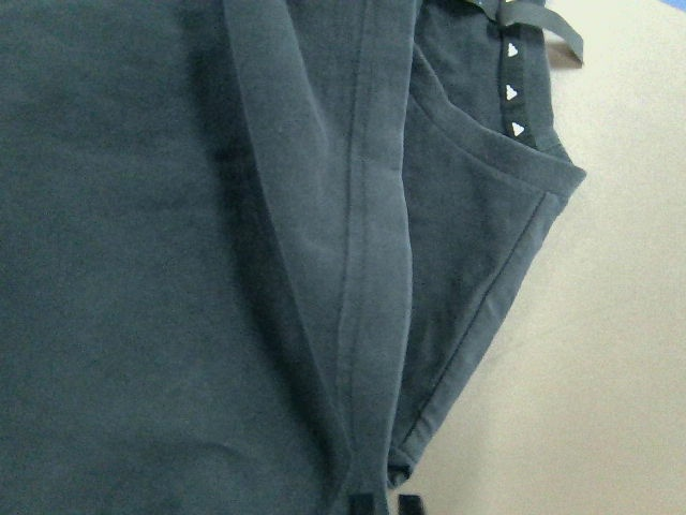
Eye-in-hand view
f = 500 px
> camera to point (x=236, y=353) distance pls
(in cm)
18.9 centimetres
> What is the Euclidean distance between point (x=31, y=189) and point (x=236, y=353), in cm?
10.1 centimetres
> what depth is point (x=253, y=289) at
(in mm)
195 millimetres
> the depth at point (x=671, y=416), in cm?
21.9 centimetres
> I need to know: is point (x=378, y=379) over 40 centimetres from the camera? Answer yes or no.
no
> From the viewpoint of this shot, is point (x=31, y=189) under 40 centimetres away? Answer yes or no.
yes
